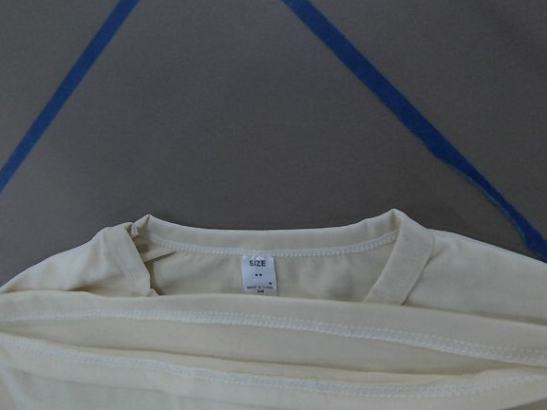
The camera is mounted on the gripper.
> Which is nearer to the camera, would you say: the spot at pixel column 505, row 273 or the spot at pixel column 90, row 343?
The spot at pixel column 505, row 273
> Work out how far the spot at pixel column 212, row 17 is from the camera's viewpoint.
Approx. 25cm
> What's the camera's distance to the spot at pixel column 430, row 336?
Approx. 23cm
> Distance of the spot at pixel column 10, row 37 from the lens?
Approx. 29cm
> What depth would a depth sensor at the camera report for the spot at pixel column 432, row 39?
Approx. 22cm
